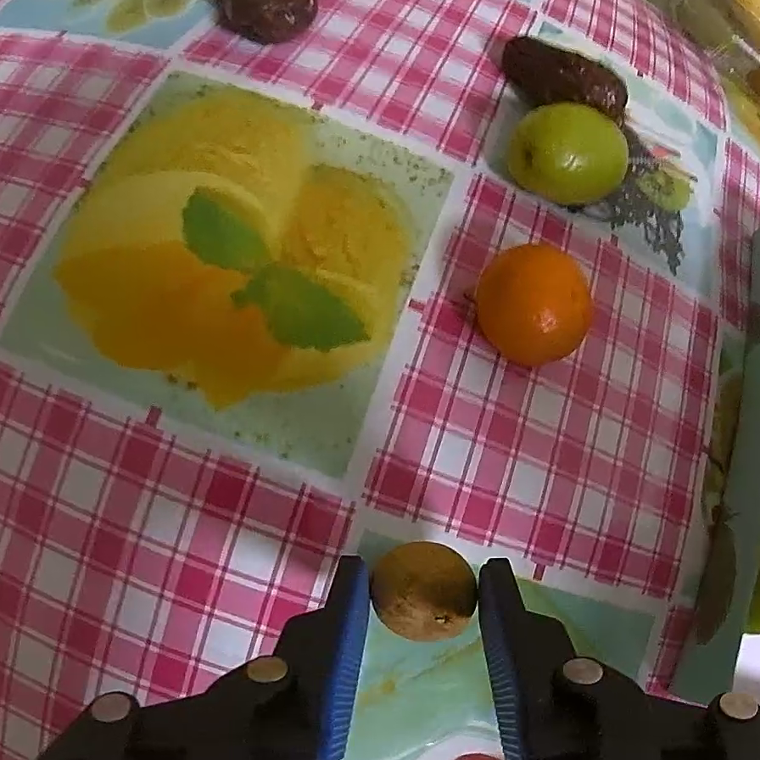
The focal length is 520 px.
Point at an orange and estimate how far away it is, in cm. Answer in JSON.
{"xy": [533, 305], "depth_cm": 13.7}
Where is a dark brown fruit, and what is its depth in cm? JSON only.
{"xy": [552, 76], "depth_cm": 16.4}
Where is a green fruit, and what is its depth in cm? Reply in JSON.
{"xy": [567, 153], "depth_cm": 14.8}
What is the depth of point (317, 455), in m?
0.140
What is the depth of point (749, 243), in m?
0.217
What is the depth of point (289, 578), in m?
0.132
